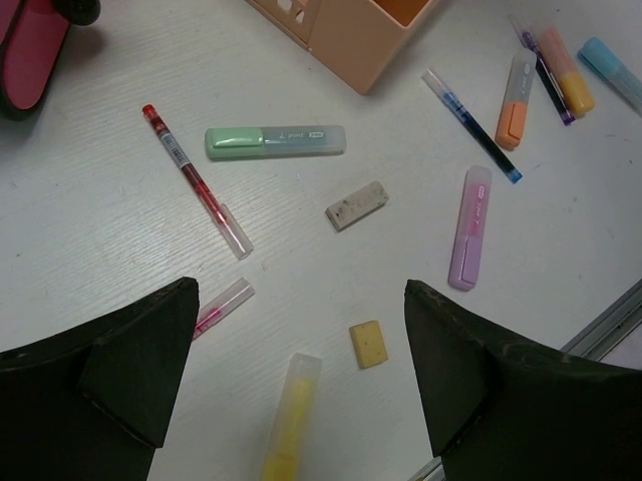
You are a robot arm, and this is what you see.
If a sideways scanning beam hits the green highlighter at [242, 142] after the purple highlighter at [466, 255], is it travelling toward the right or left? Left
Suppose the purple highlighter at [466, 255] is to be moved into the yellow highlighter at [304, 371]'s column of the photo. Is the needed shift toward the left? Yes
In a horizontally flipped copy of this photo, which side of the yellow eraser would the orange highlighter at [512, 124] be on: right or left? Left
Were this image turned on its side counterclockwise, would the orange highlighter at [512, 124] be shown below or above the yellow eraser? Above
